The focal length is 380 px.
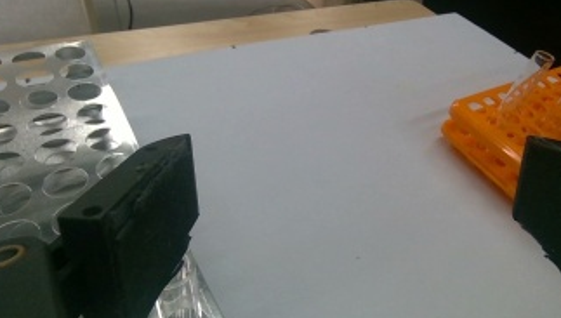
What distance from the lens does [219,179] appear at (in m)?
0.30

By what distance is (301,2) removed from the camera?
215.4 centimetres

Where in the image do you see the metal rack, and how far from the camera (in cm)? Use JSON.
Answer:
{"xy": [26, 129], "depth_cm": 21.6}

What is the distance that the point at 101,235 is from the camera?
0.07m

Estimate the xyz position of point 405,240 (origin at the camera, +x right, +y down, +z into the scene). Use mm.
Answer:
(94, 61, 277)

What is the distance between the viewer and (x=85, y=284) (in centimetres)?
6.9

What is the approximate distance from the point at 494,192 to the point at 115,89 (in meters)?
0.36

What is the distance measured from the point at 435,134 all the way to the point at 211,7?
1.84 m

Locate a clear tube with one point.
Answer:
(176,304)

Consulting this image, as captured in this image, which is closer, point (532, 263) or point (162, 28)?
point (532, 263)

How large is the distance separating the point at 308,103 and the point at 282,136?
0.192ft

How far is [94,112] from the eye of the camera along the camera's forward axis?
23.2 cm

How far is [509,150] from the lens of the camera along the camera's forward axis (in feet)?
0.95

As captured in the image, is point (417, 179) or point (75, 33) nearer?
point (417, 179)

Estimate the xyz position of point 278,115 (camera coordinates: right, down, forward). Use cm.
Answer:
(-0.1, -4.2, 36.2)

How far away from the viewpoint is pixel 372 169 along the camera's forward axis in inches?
12.80

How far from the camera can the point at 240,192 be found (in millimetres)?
294

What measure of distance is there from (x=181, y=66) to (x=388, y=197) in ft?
0.81

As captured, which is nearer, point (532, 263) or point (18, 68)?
point (18, 68)
